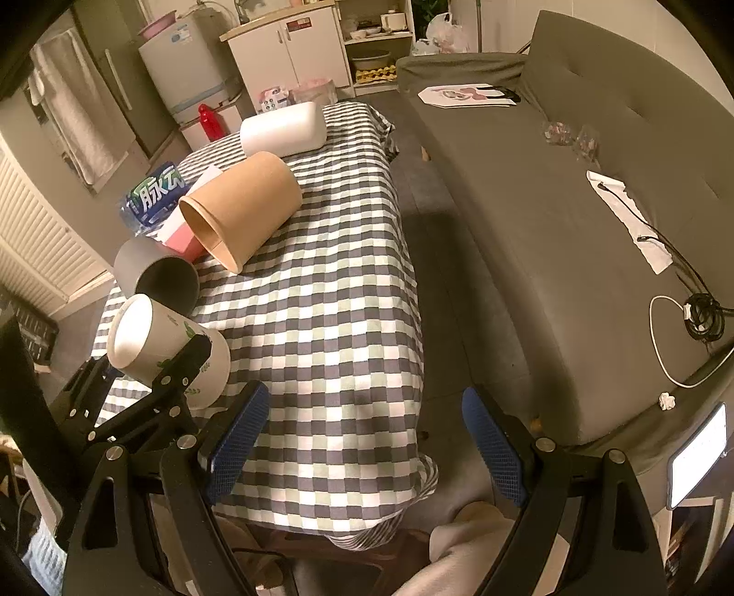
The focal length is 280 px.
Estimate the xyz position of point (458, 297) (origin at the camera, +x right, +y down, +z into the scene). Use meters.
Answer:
(0.251, -0.028, 0.752)

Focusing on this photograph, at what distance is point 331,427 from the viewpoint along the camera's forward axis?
0.541 feet

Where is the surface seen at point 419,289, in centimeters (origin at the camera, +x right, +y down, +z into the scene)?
(14.7, -5.0, 78.2)

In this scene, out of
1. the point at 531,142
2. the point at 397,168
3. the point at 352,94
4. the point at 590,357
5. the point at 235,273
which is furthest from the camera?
the point at 352,94

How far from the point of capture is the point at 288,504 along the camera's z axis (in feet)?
0.469

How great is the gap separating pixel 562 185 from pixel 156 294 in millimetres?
777

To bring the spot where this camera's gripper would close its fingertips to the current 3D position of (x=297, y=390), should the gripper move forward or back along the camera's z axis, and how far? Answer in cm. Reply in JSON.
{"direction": "forward", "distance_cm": 5.1}

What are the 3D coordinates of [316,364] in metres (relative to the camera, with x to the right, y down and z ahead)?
(-0.034, 0.038, 0.187)

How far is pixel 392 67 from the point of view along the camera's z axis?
1423mm

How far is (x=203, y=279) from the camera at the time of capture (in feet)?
0.810

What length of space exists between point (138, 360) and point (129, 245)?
0.540 ft

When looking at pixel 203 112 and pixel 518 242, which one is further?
pixel 203 112

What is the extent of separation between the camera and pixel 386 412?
163 mm

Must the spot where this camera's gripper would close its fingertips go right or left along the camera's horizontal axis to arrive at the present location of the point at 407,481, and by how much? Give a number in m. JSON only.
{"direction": "right", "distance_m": 0.023}

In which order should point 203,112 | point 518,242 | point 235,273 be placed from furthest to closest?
point 203,112 → point 518,242 → point 235,273

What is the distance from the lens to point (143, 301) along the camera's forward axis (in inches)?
5.50

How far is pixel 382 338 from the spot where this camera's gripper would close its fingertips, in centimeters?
6.0

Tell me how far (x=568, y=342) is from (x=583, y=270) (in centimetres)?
15.4

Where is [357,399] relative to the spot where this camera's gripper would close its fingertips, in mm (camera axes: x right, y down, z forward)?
(-7, 21, 41)

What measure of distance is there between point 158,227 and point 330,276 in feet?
1.021

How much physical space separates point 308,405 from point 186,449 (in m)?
0.113

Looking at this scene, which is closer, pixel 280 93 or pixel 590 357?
pixel 590 357

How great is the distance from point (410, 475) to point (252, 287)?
193mm

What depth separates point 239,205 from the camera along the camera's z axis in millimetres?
191

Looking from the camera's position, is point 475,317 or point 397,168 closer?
point 475,317

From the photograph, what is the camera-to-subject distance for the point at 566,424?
34.6 cm

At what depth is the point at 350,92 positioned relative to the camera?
1523 millimetres
